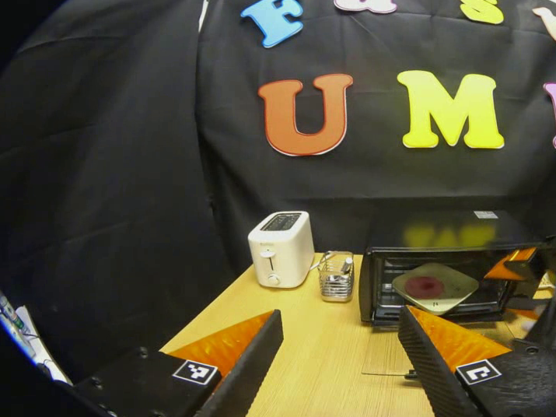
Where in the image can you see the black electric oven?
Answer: (x=447, y=234)
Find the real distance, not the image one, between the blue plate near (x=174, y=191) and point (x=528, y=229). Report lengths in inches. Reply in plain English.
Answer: There isn't a blue plate in this view.
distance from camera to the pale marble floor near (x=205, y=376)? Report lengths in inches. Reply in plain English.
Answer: This photo doesn't show any pale marble floor.
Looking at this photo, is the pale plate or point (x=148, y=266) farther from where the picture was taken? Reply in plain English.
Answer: Of the pale plate and point (x=148, y=266), the more remote from the camera is point (x=148, y=266).
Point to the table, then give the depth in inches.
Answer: (x=315, y=389), 10.6 inches
